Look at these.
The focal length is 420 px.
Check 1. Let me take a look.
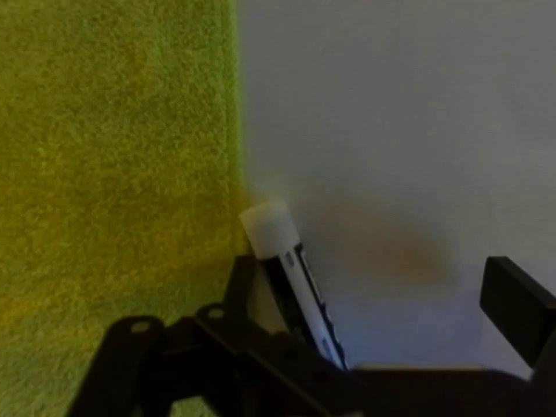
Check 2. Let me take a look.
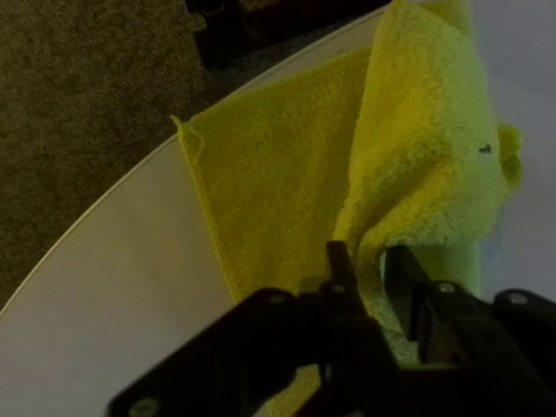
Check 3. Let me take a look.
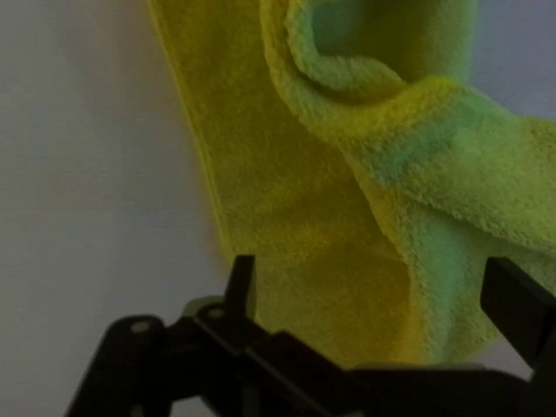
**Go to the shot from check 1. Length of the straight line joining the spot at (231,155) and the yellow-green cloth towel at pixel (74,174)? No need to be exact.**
Roughly 6 centimetres.

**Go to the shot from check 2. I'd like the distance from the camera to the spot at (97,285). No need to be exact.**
Roughly 28 centimetres.

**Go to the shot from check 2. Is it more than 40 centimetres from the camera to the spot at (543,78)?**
No.

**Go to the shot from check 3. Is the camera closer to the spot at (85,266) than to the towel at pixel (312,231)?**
No.

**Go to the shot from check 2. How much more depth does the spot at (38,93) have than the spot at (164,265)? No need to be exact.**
Roughly 80 centimetres.

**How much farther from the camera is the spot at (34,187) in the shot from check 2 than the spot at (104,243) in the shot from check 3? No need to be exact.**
86 centimetres.

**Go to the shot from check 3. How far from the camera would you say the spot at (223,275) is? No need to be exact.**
Roughly 27 centimetres.

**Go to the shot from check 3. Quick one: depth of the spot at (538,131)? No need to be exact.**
Roughly 20 centimetres.

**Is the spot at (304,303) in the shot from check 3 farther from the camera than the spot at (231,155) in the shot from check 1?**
Yes.

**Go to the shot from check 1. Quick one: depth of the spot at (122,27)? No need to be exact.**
Roughly 16 centimetres.

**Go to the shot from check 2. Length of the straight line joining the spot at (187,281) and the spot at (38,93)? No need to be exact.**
Roughly 102 centimetres.

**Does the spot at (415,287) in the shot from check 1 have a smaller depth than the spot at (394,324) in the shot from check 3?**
Yes.

